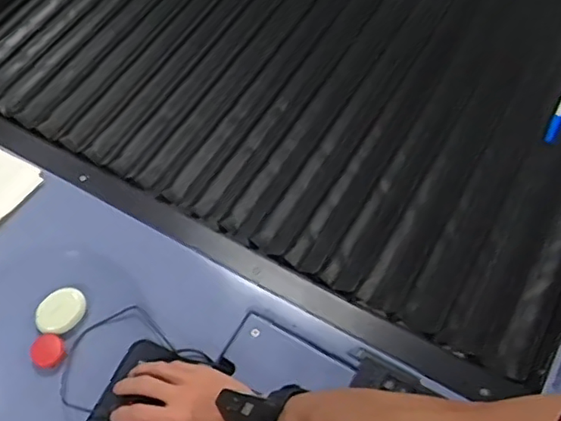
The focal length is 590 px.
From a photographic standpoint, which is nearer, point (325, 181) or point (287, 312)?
point (287, 312)

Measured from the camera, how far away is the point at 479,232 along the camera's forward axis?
0.741 m

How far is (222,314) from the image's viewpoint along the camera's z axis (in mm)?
682

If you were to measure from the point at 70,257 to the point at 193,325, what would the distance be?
0.631 ft

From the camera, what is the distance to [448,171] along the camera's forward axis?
78.9 cm

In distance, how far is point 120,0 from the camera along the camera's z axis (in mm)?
969

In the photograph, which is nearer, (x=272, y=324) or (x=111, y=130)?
(x=272, y=324)

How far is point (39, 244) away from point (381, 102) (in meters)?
0.508

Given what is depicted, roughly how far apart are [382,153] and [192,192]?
0.849 feet

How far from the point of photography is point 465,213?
750mm

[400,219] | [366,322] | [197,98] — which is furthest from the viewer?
[197,98]

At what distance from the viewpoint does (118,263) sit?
729 mm

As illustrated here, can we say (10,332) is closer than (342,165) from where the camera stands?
Yes

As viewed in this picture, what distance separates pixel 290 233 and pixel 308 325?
121mm

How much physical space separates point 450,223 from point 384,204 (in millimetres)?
84

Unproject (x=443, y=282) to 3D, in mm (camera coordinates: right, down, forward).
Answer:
(191, 85, 702)

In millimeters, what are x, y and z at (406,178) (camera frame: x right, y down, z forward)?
(165, -42, 787)

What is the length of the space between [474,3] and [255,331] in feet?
2.004

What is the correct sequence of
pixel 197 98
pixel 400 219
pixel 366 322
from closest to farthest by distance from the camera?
pixel 366 322, pixel 400 219, pixel 197 98

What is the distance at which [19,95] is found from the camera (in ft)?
2.817

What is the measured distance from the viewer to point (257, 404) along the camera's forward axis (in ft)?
1.676

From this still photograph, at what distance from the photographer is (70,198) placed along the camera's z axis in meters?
0.769

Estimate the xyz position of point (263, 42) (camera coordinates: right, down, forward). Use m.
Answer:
(-0.026, -0.258, 0.904)
